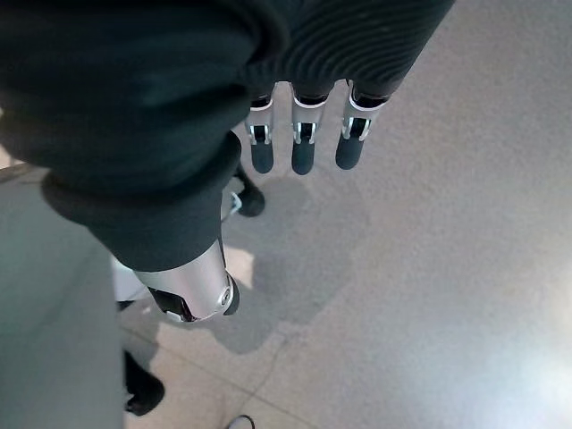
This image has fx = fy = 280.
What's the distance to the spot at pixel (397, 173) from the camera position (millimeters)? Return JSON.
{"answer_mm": 509}

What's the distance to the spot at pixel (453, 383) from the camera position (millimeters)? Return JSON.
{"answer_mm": 546}

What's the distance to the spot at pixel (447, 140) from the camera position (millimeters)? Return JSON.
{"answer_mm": 502}

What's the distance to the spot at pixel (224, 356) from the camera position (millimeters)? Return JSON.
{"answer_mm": 548}

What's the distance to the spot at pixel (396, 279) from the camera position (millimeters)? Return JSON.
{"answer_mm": 526}

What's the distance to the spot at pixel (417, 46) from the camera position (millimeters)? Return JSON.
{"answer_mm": 77}

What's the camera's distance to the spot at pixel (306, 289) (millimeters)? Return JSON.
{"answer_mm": 532}

